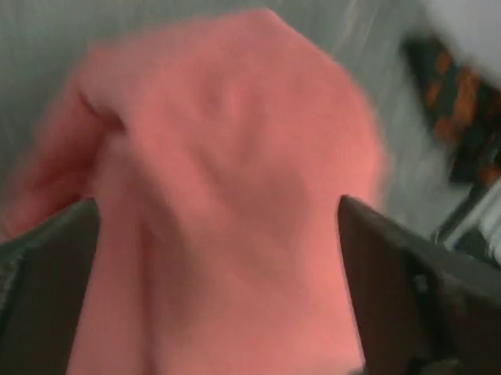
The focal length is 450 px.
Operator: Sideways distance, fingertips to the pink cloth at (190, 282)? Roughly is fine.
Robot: Should be 12 mm to the left.
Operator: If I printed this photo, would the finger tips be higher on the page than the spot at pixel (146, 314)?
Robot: Yes.
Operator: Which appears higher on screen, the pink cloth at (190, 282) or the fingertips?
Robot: In the photo, the fingertips appear higher than the pink cloth at (190, 282).
